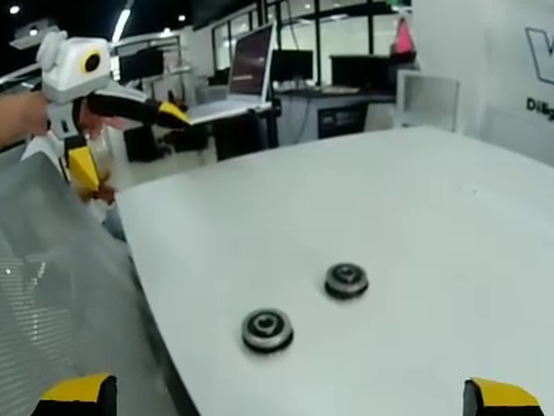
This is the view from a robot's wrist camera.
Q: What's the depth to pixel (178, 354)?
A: 0.23m.
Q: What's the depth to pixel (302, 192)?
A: 0.53m.
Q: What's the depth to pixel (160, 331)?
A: 0.26m.
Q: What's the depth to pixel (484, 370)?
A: 0.19m.
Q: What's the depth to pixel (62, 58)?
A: 0.23m.
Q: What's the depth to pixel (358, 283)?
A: 0.28m.
